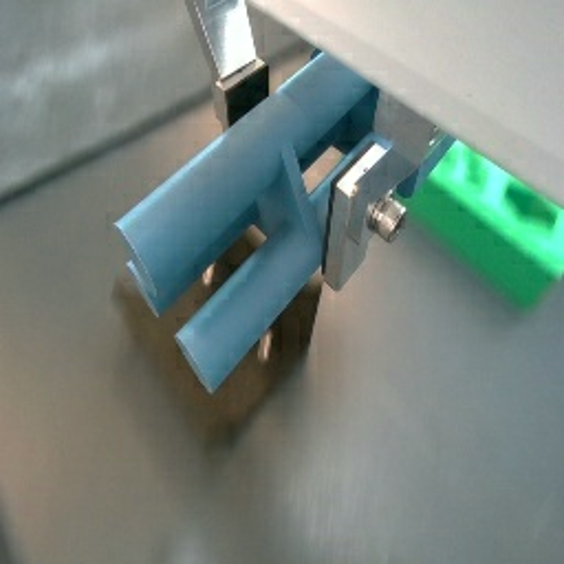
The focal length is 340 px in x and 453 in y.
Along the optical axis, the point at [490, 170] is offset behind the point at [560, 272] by 53 millimetres.
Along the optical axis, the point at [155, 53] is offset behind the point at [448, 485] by 167 millimetres.
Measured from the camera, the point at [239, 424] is 260 millimetres away.
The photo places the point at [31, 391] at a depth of 261 millimetres.
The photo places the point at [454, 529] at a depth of 236 millimetres.
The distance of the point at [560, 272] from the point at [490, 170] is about 98 millimetres.
